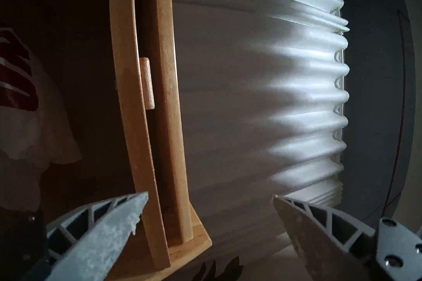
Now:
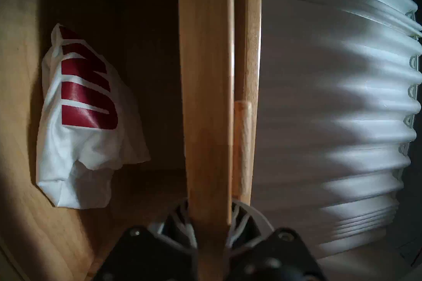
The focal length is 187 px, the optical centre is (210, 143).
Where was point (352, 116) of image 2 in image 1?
[284, 112]
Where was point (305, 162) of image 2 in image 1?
[249, 159]
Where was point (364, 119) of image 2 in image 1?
[296, 113]
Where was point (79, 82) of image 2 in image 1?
[4, 63]
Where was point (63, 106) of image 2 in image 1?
out of view
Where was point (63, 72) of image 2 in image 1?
out of view
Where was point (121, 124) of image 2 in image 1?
[41, 109]
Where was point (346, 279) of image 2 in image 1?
hidden
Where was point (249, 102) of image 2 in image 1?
[167, 66]
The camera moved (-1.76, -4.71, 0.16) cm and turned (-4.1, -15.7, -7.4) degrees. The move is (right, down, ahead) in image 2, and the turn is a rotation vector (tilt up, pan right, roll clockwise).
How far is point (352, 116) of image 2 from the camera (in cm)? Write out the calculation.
In image 1: (284, 112)
Lens distortion: too large to triangulate
Depth by eye ≈ 111.5 cm
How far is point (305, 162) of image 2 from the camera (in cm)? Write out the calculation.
In image 1: (249, 159)
Lens distortion: small
Without the rotation = (249, 159) rotated by (4.1, 15.7, 7.4) degrees = (305, 155)
Parallax in y = 155 − 162 = -7 px, too small to triangulate
Depth by eye ≈ 116.7 cm
